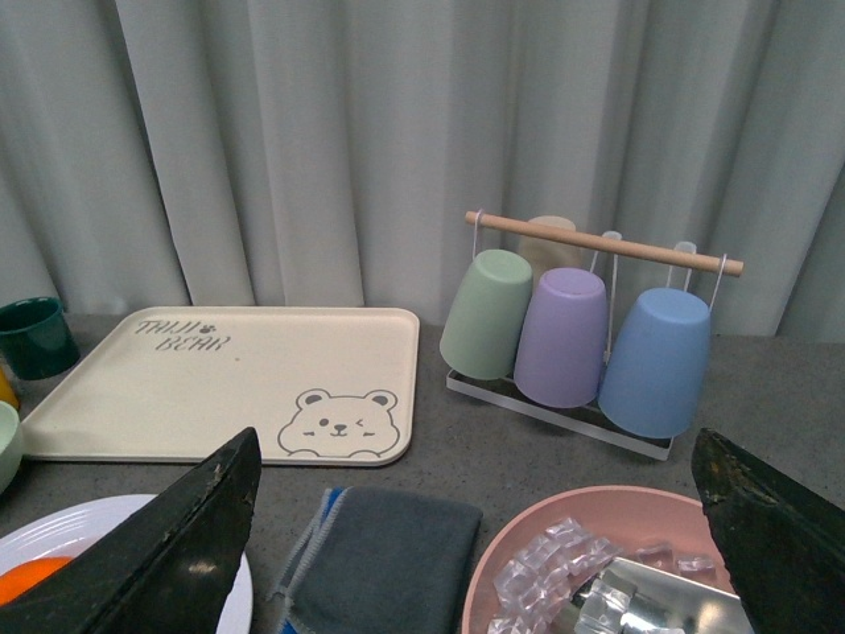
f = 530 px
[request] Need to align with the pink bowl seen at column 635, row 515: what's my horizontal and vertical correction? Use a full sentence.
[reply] In the plane at right angles to the fingers, the tool must move to align with the pink bowl by 12.5 cm to the right and 19.8 cm down.
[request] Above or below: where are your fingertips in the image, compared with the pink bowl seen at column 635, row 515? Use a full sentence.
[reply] The fingertips appear above the pink bowl seen at column 635, row 515 in the image.
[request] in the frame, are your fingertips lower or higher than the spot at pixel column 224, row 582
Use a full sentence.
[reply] In the frame, the fingertips appear higher than the spot at pixel column 224, row 582.
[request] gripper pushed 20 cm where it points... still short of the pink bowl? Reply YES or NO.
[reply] NO.
